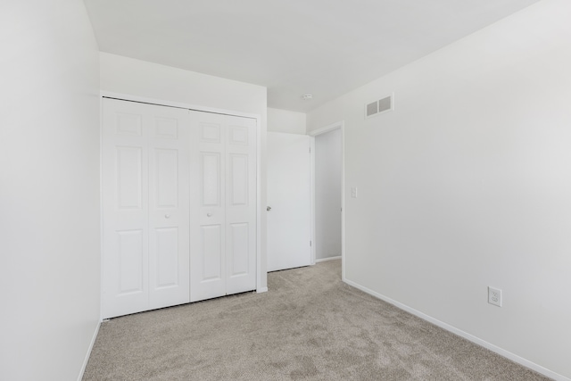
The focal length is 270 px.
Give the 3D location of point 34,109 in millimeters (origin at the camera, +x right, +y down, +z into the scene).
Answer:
(-954, -308, 1007)

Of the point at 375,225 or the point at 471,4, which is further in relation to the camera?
the point at 375,225

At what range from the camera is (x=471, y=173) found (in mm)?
2100

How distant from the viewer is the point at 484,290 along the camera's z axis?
2010 millimetres

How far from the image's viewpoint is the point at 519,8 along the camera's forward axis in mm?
1787

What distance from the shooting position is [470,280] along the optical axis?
210 cm

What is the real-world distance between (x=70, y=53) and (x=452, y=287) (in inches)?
123

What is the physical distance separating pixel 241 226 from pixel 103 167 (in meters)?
1.45

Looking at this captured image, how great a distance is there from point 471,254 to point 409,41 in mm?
1805

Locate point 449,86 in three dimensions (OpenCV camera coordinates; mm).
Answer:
(1389, -878, 2250)

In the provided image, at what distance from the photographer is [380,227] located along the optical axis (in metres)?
2.92

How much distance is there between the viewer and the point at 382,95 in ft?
9.48

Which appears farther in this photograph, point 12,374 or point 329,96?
point 329,96

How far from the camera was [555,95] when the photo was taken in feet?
5.50

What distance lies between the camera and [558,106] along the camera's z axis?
166cm

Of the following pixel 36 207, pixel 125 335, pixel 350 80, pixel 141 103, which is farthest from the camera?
pixel 350 80

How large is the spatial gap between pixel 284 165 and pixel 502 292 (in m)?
2.80

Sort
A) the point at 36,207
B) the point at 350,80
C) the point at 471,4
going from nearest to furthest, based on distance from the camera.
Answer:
the point at 36,207, the point at 471,4, the point at 350,80

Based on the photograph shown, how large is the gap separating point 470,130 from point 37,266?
109 inches

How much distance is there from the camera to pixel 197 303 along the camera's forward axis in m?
2.76

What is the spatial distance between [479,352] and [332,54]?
8.71 ft

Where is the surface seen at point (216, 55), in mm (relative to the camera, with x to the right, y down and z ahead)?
(-634, -1235, 2432)

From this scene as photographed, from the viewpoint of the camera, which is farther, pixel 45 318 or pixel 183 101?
pixel 183 101
